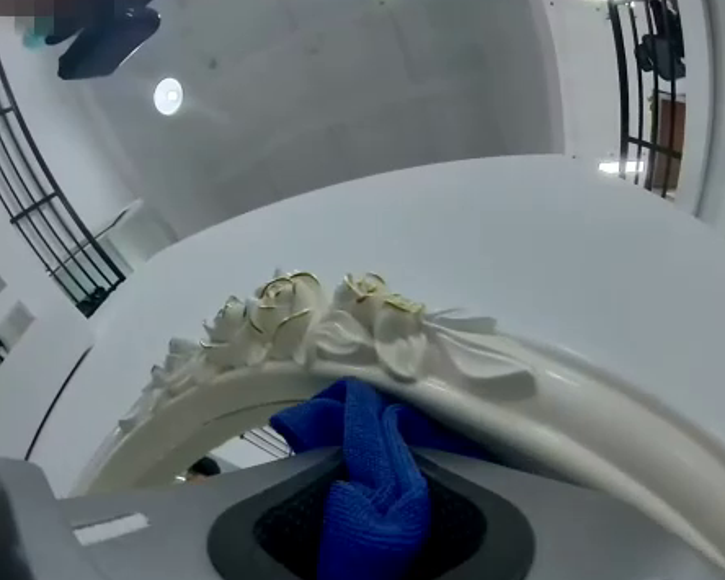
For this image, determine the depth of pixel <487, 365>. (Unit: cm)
9 cm from the camera.

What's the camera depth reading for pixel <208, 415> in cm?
Roughly 15 cm from the viewpoint.

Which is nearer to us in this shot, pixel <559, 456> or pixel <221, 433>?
Going with pixel <559, 456>.

